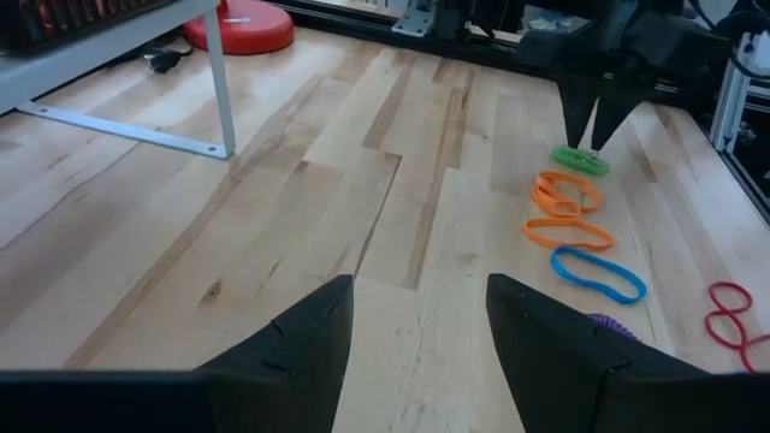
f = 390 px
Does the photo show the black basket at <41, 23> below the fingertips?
no

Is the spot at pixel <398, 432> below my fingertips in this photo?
yes

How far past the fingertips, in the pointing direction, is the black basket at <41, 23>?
about 8.4 centimeters

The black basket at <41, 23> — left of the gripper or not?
yes

